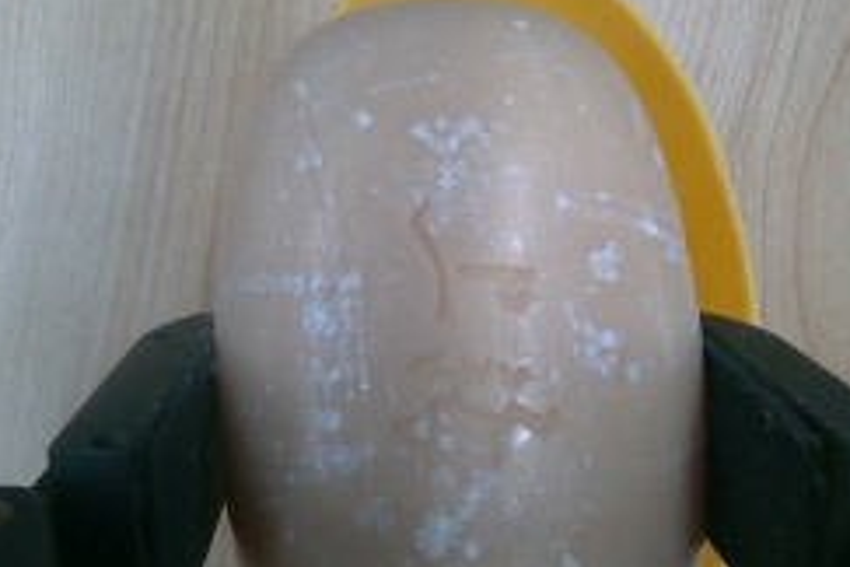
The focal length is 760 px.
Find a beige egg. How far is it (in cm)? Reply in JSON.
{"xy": [459, 334], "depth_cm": 7.2}
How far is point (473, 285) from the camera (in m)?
0.072
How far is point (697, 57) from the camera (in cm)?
18.5
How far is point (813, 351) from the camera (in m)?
0.178
